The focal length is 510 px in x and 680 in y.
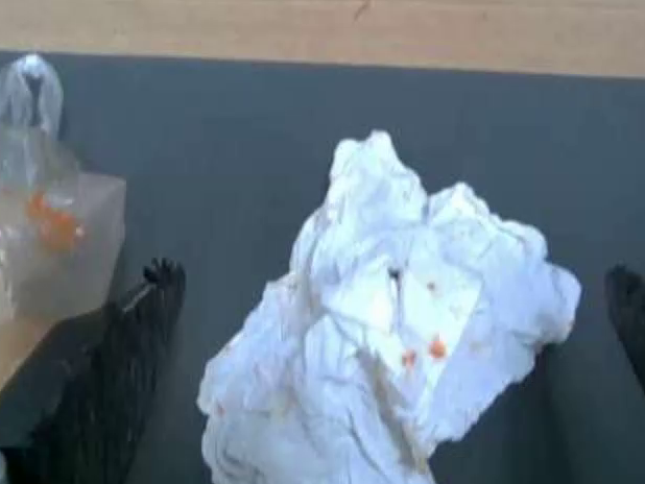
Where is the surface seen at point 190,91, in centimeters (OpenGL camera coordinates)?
(-5.0, 4.3, -19.9)

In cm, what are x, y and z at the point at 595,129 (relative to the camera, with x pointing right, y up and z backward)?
(9.6, 3.0, -17.5)

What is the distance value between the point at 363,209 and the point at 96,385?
64 millimetres

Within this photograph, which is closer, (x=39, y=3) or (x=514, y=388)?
(x=514, y=388)

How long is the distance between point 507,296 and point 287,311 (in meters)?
0.052

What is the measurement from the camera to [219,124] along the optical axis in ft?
0.619

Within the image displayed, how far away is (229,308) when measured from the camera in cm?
14.8

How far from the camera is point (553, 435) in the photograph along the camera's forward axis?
12.3 cm

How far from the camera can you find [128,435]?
0.096 metres

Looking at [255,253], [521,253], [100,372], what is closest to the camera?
[100,372]

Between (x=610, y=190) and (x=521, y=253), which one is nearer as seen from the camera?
(x=521, y=253)

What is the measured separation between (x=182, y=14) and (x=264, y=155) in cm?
8.3

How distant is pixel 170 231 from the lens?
0.165 metres

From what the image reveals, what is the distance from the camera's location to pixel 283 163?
177 millimetres

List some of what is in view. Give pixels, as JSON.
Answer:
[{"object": "crumpled white tissue", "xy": [382, 378]}]

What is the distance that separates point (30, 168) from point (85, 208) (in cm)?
1.5

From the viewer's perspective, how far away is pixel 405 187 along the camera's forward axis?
124 millimetres

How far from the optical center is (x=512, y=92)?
0.611 feet
